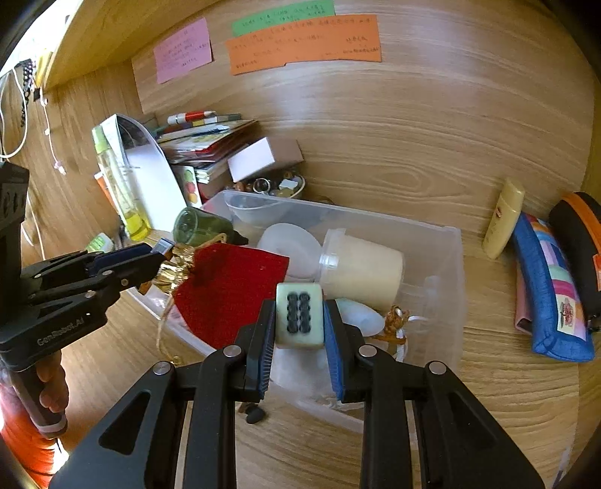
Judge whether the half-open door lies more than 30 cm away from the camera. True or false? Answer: This image doesn't seem to have a half-open door in it.
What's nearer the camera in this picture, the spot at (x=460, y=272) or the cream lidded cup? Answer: the spot at (x=460, y=272)
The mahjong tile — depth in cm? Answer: 11.1 cm
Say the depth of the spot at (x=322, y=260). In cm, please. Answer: 17.1 cm
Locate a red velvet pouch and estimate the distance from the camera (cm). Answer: (x=233, y=290), 14.7 cm
